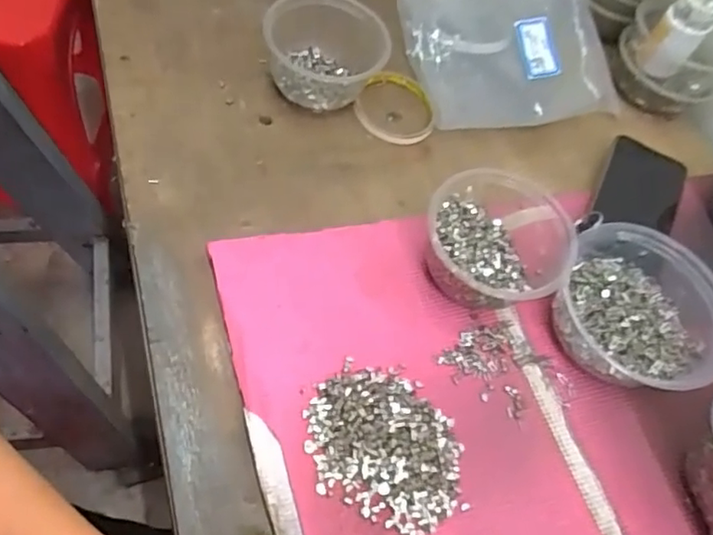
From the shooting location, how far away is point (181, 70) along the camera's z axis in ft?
1.876

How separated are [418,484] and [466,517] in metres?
0.040

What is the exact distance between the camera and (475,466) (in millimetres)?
439

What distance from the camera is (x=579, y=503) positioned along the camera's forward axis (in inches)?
17.56

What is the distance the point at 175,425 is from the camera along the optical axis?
1.345 ft

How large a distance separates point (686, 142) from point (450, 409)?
420 mm

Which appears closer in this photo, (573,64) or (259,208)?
(259,208)

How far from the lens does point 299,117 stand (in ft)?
1.893

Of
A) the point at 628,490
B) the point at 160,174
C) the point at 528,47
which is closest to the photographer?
the point at 628,490

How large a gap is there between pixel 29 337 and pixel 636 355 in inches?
24.57

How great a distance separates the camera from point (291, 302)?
0.468m

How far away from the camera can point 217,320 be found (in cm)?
45.5

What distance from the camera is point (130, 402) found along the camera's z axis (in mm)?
1035

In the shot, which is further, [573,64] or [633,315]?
[573,64]

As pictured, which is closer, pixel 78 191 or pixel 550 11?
pixel 550 11

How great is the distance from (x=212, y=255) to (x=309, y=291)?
0.082 m

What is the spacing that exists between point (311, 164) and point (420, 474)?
289 millimetres

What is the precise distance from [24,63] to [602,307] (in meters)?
0.899

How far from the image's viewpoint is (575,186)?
0.612m

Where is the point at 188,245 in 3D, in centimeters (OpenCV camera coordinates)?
(-13.7, -1.7, 48.1)

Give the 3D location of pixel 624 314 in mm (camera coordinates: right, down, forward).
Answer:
(205, 39, 497)

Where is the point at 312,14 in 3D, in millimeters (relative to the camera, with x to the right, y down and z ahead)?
(-43, -233, 577)

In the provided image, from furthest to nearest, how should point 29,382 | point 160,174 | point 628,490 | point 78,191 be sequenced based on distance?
1. point 78,191
2. point 29,382
3. point 160,174
4. point 628,490
